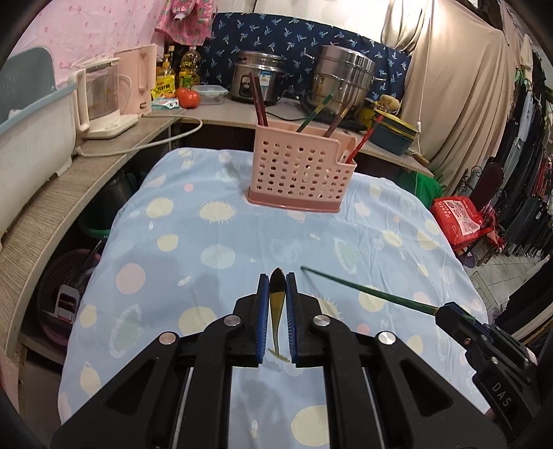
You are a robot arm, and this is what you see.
The picture puts the spot at pixel (x=118, y=194) at a depth of 49.3 cm.
The picture puts the spot at pixel (x=337, y=302) at a depth of 26.9 cm.
The picture puts the spot at pixel (x=374, y=342) at a depth of 6.6 cm.
